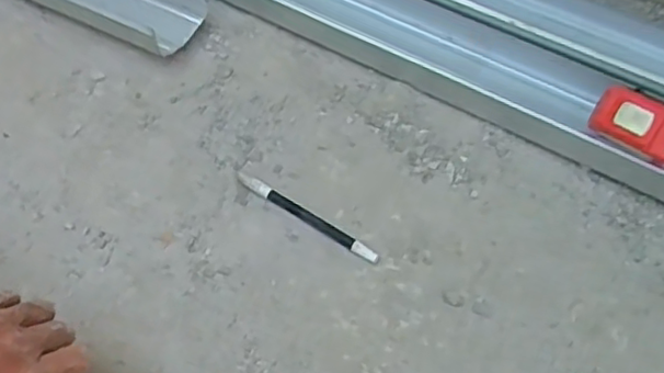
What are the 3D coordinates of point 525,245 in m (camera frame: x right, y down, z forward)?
(0.159, 0.048, 0.572)

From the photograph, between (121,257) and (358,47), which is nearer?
(121,257)

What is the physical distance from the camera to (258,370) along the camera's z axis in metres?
0.521

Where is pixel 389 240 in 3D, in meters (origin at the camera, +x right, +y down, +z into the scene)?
(0.048, 0.045, 0.575)

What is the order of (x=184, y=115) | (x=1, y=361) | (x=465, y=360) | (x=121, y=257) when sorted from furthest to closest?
(x=184, y=115), (x=121, y=257), (x=465, y=360), (x=1, y=361)

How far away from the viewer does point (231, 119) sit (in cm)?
65.2

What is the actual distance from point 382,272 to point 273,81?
0.228 meters

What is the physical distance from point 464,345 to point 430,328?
2.8cm

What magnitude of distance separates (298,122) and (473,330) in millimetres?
247

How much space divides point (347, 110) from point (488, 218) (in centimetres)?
16.6

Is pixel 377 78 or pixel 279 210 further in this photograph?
pixel 377 78

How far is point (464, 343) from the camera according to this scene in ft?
1.731

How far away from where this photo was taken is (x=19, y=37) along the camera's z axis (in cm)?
71.2

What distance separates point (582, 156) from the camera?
2.013 feet

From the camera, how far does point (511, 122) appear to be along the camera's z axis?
0.632 m

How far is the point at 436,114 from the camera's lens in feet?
2.103

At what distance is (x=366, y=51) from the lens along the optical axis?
0.683 m

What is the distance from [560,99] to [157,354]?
439mm

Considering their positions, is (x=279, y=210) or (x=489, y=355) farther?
(x=279, y=210)

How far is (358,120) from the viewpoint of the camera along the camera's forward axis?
2.107 feet

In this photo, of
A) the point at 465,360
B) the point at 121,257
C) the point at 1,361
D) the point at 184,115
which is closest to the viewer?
the point at 1,361

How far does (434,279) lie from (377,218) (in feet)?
0.234

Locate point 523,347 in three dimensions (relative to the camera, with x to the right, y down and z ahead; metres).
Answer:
(0.144, 0.121, 0.524)
